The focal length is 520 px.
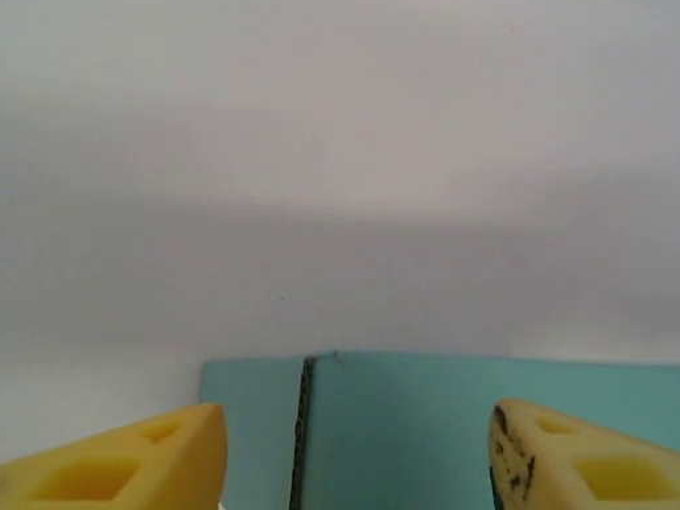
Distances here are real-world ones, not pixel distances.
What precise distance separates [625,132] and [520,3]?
4.32 inches

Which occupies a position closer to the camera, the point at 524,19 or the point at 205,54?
the point at 205,54

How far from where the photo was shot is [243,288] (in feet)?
0.672

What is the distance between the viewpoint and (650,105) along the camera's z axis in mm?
356

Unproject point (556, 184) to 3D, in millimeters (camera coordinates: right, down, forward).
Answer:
(126, -41, 296)

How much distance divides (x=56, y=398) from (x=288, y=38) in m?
0.176

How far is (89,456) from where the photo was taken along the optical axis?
7.4 centimetres

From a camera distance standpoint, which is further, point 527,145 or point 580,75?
point 580,75

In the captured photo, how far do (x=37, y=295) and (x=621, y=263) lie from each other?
299 mm

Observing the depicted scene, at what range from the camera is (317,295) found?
21.7 centimetres

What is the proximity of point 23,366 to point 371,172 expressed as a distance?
0.157m

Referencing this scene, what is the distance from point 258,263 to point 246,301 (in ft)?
0.053

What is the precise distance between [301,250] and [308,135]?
5.3 cm

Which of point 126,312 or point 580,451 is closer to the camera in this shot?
point 580,451

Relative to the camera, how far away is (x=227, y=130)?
21.6 centimetres

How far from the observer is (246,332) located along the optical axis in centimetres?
20.2

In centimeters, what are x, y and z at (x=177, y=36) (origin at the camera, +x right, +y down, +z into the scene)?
(-6.8, -9.2, 21.5)

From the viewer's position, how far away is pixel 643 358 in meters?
0.296

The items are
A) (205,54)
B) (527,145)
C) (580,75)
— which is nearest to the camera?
(205,54)

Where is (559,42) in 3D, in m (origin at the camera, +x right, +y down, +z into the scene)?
(0.142, -0.137, 0.326)

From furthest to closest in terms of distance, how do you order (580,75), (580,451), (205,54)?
(580,75), (205,54), (580,451)

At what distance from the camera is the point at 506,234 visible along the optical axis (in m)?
0.271

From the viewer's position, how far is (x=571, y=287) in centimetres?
28.2
